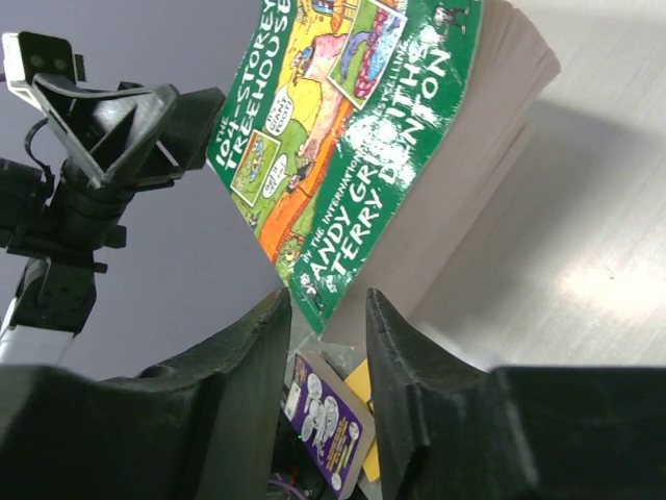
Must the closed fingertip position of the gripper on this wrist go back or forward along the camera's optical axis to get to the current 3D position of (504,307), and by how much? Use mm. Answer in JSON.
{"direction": "forward", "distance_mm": 23}

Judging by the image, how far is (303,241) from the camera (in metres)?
0.18

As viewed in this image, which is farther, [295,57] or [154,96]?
[154,96]

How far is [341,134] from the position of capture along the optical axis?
6.87 inches

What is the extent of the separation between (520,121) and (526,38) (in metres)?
0.05

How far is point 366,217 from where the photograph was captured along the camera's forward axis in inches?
6.18

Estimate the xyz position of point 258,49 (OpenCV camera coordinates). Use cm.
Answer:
(-5.1, -12.2, 25.0)

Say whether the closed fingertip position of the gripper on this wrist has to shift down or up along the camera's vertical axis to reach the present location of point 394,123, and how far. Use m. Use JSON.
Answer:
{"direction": "up", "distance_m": 0.065}

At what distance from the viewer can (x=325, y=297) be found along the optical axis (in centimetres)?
16.6

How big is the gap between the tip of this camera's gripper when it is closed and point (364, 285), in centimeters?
2.3

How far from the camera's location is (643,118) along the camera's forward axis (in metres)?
0.15

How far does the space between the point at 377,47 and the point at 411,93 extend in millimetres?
30

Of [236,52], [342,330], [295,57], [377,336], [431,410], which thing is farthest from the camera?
[236,52]

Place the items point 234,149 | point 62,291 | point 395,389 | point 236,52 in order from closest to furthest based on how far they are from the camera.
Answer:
point 395,389 → point 234,149 → point 62,291 → point 236,52

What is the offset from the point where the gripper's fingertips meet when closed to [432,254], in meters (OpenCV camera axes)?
(0.047, -0.015, 0.039)

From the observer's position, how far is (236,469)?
0.08 metres

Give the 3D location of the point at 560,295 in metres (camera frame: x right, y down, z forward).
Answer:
(0.085, 0.019, 0.158)

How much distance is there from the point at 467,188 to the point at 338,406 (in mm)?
515

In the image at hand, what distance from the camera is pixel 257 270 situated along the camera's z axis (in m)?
0.88

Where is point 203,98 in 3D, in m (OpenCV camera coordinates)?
(-0.106, -0.115, 0.314)

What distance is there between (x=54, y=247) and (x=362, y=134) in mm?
341

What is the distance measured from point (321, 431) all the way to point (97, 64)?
0.65 m

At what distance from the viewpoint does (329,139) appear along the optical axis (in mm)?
181

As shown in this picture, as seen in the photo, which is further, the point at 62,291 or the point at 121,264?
the point at 121,264

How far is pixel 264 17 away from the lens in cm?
24.9

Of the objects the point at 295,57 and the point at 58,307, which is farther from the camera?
the point at 58,307

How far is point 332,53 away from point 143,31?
0.56 m
